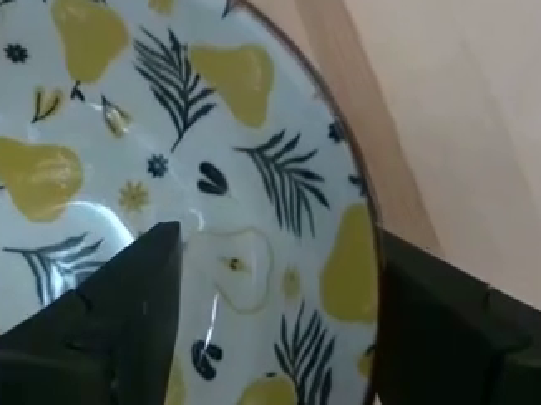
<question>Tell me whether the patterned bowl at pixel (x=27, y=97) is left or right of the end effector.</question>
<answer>left</answer>
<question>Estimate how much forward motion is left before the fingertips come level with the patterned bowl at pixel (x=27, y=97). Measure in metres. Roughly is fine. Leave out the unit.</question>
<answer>0.02</answer>
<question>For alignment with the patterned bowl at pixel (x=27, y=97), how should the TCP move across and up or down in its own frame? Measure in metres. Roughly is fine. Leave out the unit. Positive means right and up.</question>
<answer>(-0.05, 0.03)</answer>
